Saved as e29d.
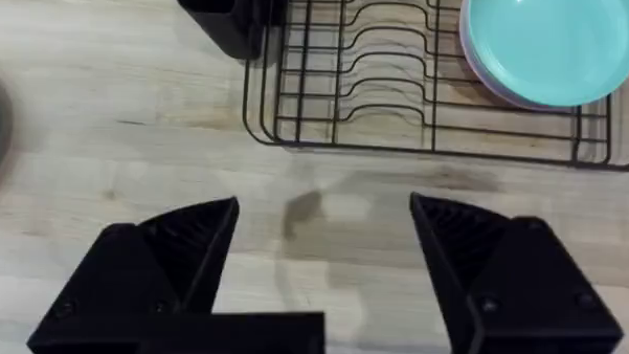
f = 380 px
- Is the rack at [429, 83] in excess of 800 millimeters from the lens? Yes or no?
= No.
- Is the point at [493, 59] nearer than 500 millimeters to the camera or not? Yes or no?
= Yes.
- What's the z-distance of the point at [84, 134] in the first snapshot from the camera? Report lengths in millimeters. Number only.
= 440
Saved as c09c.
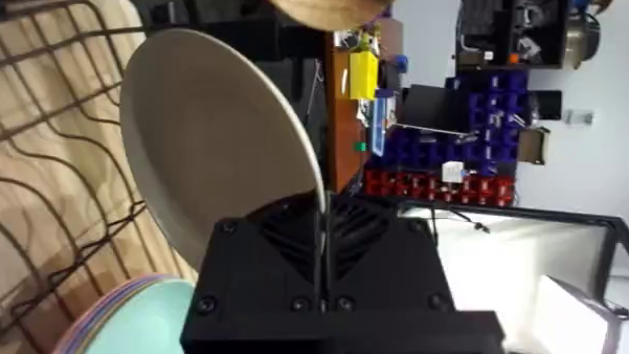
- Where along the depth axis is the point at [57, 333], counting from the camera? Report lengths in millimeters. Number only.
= 297
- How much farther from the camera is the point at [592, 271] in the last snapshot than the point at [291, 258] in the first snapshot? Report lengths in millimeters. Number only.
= 1812
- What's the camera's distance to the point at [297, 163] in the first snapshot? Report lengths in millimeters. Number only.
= 432
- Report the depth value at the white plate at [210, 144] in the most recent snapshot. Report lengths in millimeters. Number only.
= 225
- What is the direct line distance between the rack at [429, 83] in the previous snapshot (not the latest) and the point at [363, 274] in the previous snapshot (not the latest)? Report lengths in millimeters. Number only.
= 228
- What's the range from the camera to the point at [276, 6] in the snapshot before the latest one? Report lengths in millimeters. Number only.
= 425
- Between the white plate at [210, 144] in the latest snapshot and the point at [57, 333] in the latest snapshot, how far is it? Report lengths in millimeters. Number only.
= 208
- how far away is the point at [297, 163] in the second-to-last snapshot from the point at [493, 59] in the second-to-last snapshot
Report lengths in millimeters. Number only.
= 226
